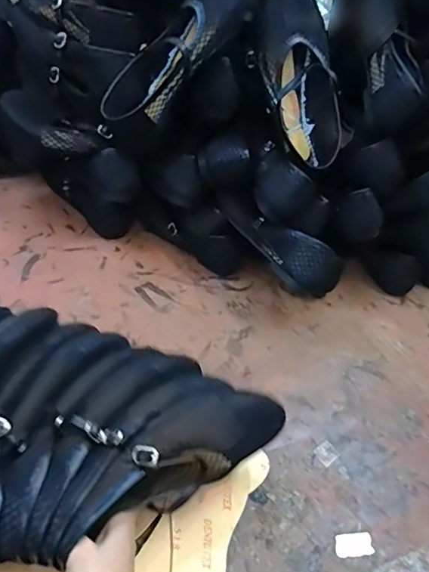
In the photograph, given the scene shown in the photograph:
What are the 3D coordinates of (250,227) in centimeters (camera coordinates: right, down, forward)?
(4.7, -7.6, 64.3)

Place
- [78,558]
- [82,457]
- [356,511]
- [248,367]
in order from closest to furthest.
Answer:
1. [78,558]
2. [82,457]
3. [356,511]
4. [248,367]

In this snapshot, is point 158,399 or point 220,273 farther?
point 220,273

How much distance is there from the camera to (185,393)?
1.482 feet

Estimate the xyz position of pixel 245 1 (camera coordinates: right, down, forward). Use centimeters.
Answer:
(3.7, -33.9, 60.5)

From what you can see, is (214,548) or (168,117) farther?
(168,117)

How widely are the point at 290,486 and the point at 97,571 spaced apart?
24.2 cm

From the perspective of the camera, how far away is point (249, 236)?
25.54 inches

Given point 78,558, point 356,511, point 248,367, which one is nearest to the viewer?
point 78,558

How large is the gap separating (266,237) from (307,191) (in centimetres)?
7.6

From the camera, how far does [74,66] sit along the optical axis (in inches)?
25.27

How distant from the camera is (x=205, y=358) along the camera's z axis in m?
0.608

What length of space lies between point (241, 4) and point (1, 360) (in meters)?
0.490

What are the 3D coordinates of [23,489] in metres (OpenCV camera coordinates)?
(-0.151, 0.160, 0.365)

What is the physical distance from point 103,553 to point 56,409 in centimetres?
12.9

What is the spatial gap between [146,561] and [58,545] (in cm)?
10.2

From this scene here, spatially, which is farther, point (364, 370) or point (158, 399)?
point (364, 370)

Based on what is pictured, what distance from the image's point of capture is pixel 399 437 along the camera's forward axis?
0.568 metres

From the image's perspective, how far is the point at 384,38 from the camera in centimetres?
68.6

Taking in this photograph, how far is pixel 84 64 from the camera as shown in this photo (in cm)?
64.0

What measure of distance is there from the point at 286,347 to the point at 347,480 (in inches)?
7.26

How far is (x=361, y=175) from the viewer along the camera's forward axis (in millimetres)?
670

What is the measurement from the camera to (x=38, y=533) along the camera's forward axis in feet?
1.146
